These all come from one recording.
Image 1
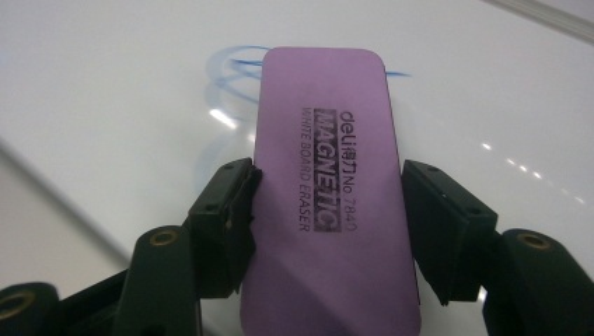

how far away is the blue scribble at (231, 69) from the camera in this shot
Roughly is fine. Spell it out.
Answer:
Sixteen centimetres.
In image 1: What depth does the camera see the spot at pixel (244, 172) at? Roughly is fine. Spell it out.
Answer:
Nine centimetres.
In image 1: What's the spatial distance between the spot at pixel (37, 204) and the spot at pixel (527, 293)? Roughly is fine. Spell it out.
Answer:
Seventeen centimetres.
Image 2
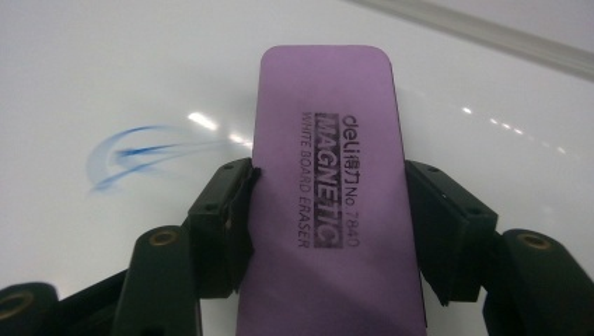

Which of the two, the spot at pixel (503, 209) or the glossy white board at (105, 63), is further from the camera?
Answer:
The glossy white board at (105, 63).
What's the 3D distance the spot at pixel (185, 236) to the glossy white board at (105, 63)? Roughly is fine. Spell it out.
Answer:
Thirteen centimetres.
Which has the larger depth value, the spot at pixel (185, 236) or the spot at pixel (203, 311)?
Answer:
The spot at pixel (203, 311).
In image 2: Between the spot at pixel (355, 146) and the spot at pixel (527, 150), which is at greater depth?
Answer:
The spot at pixel (527, 150).
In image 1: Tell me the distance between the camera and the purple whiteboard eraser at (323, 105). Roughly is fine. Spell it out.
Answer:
Ten centimetres.
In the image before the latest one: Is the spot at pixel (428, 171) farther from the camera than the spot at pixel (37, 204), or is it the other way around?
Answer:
The spot at pixel (37, 204).
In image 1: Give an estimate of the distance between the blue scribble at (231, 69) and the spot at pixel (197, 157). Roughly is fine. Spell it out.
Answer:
Five centimetres.
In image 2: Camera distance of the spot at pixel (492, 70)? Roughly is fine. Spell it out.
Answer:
Fifteen centimetres.
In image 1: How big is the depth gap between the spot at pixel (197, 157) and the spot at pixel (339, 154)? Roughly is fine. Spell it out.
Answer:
Four centimetres.
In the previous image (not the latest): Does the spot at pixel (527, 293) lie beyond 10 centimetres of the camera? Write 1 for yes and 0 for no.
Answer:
0
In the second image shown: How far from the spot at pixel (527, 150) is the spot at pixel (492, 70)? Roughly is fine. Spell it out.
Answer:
Four centimetres.
